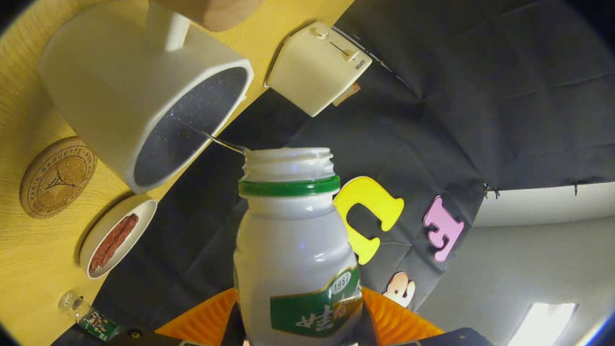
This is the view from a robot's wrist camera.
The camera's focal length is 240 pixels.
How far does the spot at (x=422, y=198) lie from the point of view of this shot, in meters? 0.819 m
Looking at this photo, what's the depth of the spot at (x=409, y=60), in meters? 0.652 m
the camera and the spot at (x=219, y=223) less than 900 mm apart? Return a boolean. true
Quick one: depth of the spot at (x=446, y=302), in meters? 0.770 m
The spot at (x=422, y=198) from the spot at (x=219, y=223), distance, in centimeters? 69.7 cm
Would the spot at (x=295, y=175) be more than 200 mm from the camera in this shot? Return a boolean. false
